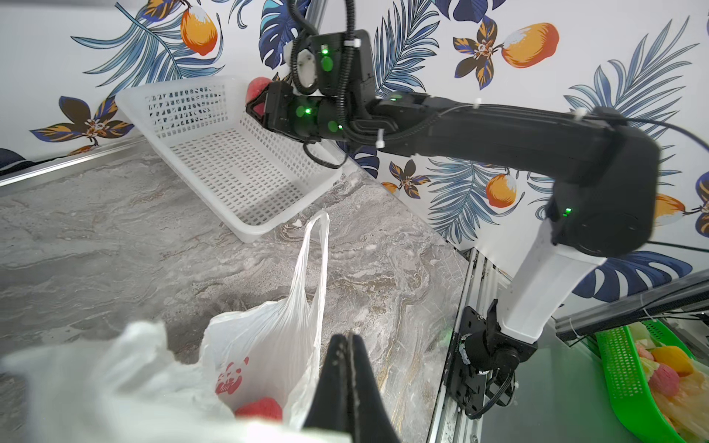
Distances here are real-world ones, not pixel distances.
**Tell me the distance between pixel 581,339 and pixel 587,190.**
~71 centimeters

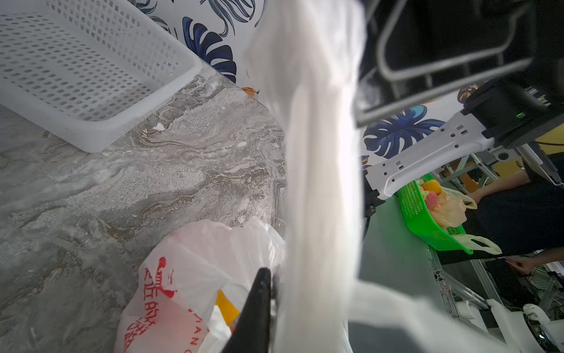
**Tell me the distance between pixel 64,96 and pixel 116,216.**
~21 centimeters

